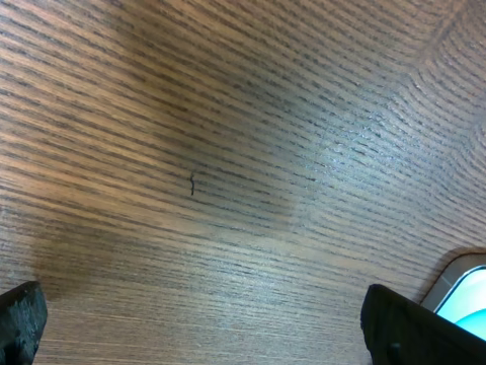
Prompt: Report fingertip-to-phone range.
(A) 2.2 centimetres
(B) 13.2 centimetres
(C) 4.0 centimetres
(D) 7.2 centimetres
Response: B

